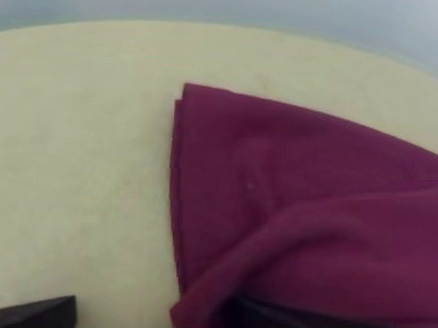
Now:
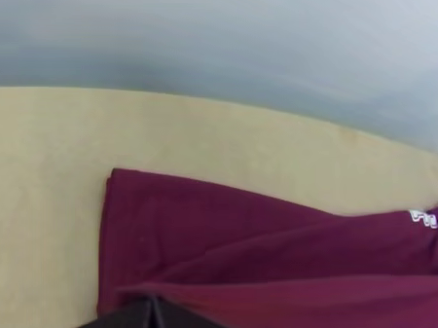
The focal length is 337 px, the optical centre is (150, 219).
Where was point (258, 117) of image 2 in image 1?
[371, 61]
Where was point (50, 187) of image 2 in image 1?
[80, 122]
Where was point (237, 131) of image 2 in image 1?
[352, 71]
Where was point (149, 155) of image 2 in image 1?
[239, 85]
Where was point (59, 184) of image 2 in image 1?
[96, 118]
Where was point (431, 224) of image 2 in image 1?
out of view
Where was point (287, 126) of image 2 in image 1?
[406, 75]
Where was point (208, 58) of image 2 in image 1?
[292, 26]
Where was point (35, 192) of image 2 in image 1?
[56, 129]
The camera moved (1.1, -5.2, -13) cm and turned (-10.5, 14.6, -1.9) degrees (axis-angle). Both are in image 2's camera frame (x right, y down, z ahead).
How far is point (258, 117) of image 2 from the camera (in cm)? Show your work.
Same point in image 1: (371, 61)
Lens distortion: too large to triangulate
Depth by eye ≈ 35.8 cm
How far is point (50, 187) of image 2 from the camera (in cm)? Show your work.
Same point in image 1: (80, 122)
Lens distortion: too large to triangulate
Depth by eye ≈ 26.7 cm
